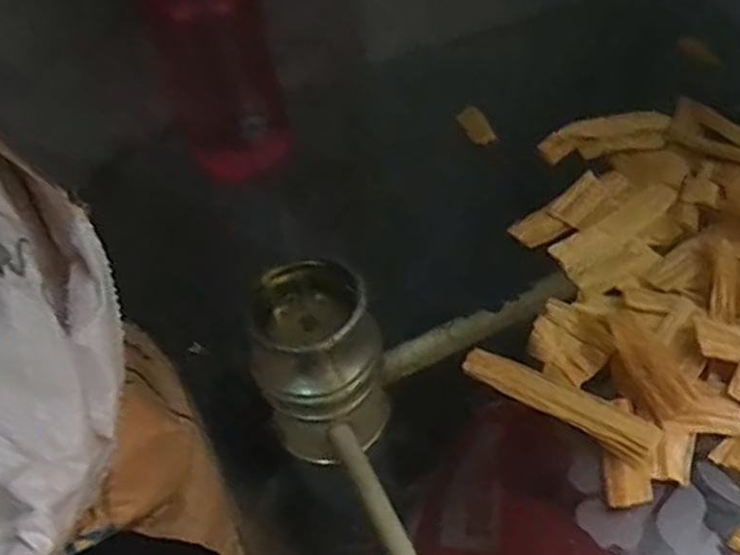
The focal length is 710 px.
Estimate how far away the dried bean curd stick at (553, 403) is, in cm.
35.2
